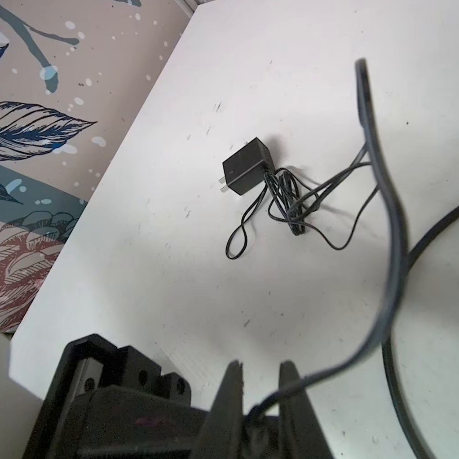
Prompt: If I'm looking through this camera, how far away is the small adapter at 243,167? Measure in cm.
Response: 31.2 cm.

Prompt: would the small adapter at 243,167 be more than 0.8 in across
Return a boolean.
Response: true

